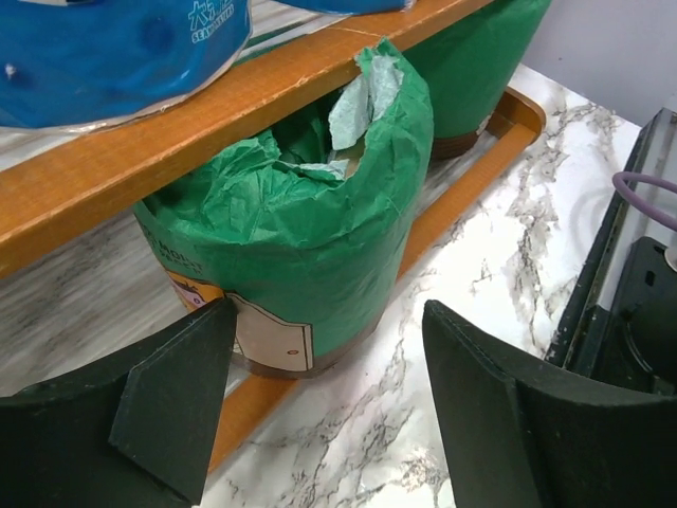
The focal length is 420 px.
From the camera's point of view, which way should the gripper move to reach the green-wrapped paper towel roll seen at [467, 62], right or left? Right
With x increasing rightward, is the step dx from the image centre to the green-wrapped paper towel roll seen at [467, 62] positive? Yes
